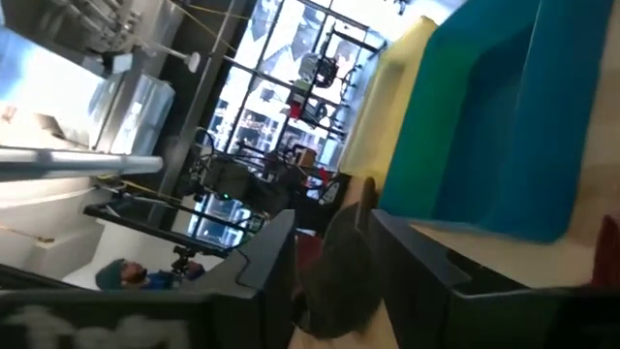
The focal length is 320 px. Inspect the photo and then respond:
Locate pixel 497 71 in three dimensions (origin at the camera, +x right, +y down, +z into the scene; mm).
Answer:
(215, -117, 357)

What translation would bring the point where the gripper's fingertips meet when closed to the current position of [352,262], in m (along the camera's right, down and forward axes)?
(0.051, 0.106, 0.339)

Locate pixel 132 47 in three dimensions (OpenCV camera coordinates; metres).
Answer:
(-1.948, -1.405, 3.468)

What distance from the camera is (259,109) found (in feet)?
13.870

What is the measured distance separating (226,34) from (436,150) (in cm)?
433.0

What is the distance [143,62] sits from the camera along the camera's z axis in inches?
142.92

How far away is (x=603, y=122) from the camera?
0.728 ft

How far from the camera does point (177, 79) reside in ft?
13.746

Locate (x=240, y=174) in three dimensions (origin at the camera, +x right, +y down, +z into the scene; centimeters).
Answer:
(-12.0, 0.1, 56.2)

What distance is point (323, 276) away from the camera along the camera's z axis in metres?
0.452

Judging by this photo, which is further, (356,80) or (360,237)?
(356,80)

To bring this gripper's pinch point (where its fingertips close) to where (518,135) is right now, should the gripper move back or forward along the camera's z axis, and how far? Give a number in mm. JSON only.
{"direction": "forward", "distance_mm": 102}

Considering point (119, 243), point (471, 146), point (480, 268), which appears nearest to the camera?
point (480, 268)

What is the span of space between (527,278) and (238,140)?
418.4 cm

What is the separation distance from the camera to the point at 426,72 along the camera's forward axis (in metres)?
0.407

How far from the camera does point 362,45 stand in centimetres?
427.5

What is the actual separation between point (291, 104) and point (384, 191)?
400.0cm

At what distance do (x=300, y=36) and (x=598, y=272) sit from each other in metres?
4.447

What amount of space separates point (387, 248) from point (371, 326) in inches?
15.25

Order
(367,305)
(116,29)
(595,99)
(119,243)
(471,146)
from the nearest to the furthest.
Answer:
1. (595,99)
2. (471,146)
3. (367,305)
4. (116,29)
5. (119,243)

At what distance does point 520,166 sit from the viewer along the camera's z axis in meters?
0.210

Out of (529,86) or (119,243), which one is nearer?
(529,86)

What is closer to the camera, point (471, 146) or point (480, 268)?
point (480, 268)

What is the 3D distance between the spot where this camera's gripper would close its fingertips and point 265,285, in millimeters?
52

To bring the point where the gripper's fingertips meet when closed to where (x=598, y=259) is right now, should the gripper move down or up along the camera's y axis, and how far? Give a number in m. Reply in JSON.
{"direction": "down", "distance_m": 0.034}

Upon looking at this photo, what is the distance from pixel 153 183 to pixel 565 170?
4.646m

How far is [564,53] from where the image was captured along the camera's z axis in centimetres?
22.8
